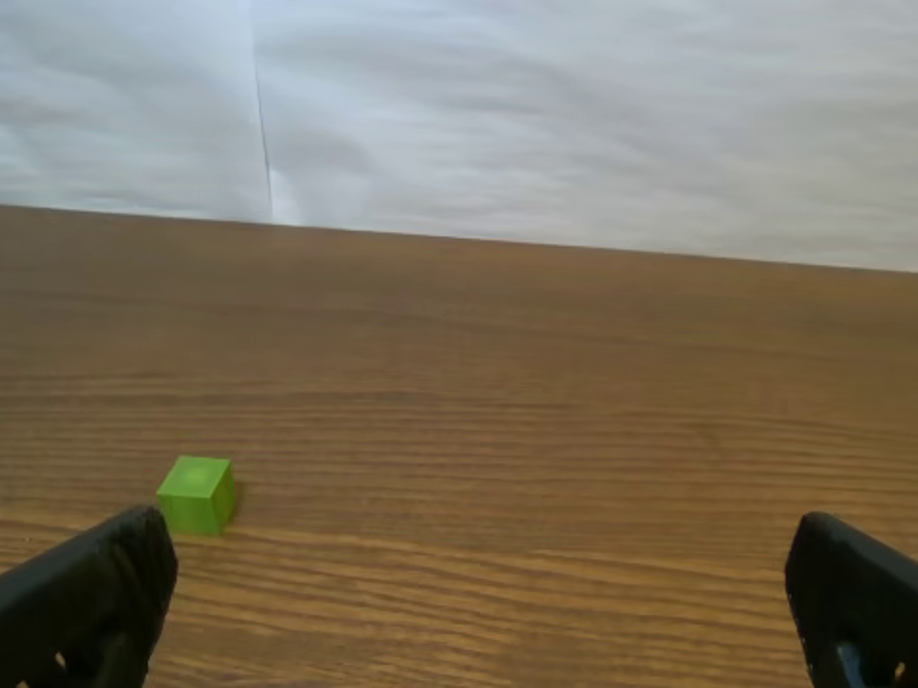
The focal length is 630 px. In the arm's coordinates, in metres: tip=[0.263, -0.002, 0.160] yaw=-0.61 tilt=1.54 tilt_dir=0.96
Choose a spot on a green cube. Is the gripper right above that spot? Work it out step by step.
Green cube: at (196, 492)
Spot straight below the gripper: below the image
Error right in the image ≈ -0.130 m
Error up in the image ≈ 0.153 m
Image right, in the arm's axes = (cos(yaw), sin(yaw)) = (cos(-0.61), sin(-0.61)) = (0.820, -0.573)
Image up, in the arm's axes = (-sin(yaw), cos(yaw)) = (0.573, 0.820)
Move = error right · image right + error up · image up = -0.130 · (0.820, -0.573) + 0.153 · (0.573, 0.820) = (-0.019, 0.200) m
Target = tip + move = (0.263, -0.002) + (-0.019, 0.200) = (0.244, 0.198) m
Length of the move = √((-0.019)² + 0.200²) = 0.201 m
Lined up (within 0.02 m)? 0.201 ≥ 0.02, so no
